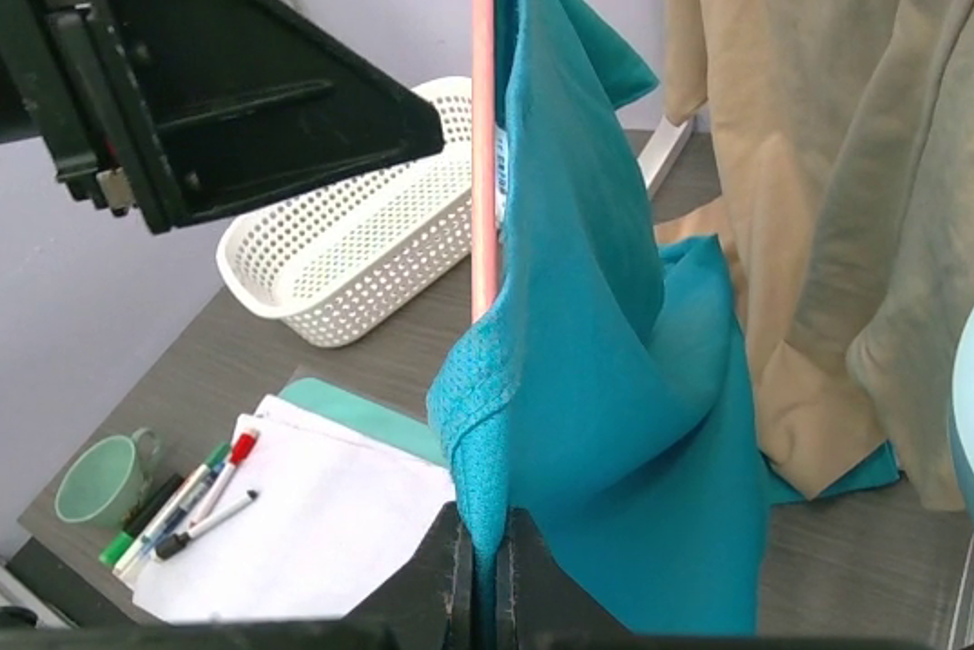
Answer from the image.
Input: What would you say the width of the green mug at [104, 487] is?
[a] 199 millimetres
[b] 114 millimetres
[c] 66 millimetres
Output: b
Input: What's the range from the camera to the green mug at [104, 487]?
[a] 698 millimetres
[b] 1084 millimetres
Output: a
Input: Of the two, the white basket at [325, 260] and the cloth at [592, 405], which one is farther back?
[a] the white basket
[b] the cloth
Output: a
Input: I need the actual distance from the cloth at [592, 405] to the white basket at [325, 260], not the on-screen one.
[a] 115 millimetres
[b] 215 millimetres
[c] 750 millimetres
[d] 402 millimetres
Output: c
